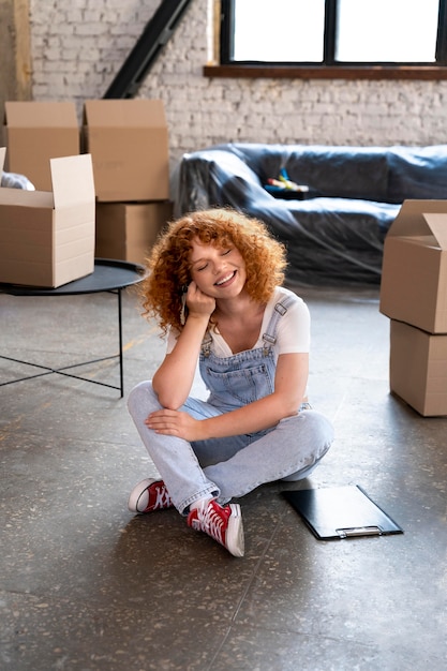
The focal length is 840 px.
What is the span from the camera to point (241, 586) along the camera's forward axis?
173 centimetres

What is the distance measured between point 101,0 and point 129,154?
141cm

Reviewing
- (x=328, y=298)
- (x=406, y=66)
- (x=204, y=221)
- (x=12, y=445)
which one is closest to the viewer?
(x=204, y=221)

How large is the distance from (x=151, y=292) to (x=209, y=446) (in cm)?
42

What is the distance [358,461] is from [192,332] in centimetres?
69

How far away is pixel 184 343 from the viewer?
6.68 feet

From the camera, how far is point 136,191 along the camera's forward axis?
5.05m

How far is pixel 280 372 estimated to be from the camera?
1980mm

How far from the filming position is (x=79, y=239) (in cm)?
285

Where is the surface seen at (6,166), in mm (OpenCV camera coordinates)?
(-1338, -1043, 5184)

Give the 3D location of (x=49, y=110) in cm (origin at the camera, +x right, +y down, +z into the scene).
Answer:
(-102, -132, 491)

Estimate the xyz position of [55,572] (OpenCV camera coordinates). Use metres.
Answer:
(-0.36, 0.50, 1.78)

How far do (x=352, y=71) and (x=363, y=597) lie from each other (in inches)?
174

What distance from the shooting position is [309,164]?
5.39m

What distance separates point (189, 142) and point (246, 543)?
4.33 metres

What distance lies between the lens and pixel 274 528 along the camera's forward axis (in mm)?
1987

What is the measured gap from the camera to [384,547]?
6.24ft

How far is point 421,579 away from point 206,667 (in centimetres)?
54

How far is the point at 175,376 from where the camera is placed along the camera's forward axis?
200 centimetres

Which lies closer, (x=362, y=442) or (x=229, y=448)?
(x=229, y=448)

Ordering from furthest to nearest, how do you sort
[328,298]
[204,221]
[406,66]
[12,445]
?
[406,66]
[328,298]
[12,445]
[204,221]

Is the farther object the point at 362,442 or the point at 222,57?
the point at 222,57

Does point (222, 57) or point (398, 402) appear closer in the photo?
point (398, 402)
